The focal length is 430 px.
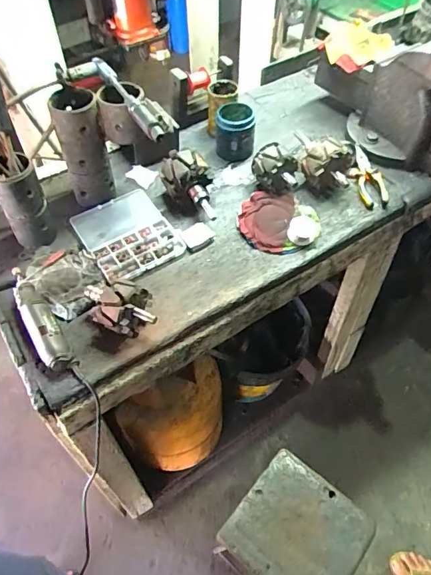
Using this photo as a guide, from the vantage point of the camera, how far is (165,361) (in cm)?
79.3

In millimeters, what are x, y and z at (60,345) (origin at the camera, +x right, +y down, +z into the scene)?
(-264, 98, 730)

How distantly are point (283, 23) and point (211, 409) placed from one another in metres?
1.339

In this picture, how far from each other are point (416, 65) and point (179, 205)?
1.845ft

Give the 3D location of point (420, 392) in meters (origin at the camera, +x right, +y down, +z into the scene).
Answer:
(0.791, 0.409, 1.681)

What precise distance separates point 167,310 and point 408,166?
0.677 m

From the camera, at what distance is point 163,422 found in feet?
3.492

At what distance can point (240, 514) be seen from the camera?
0.914m

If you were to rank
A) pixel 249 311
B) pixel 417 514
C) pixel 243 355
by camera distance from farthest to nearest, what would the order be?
pixel 417 514
pixel 243 355
pixel 249 311

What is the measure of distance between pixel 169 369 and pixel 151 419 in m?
0.319

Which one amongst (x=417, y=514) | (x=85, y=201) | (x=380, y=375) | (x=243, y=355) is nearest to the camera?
(x=85, y=201)

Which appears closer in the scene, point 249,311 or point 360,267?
point 249,311

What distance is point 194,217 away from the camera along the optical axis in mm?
973

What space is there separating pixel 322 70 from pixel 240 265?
0.710m

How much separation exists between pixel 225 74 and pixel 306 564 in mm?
1134

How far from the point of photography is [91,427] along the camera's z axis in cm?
77.1

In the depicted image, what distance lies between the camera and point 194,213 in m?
0.969

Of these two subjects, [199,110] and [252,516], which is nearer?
[252,516]

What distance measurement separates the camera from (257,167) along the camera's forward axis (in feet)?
3.256

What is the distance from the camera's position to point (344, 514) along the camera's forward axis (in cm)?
92.0

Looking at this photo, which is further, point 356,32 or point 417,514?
point 417,514

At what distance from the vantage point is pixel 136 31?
1198 mm

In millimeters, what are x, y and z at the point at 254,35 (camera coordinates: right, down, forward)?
(146, -946, 1659)
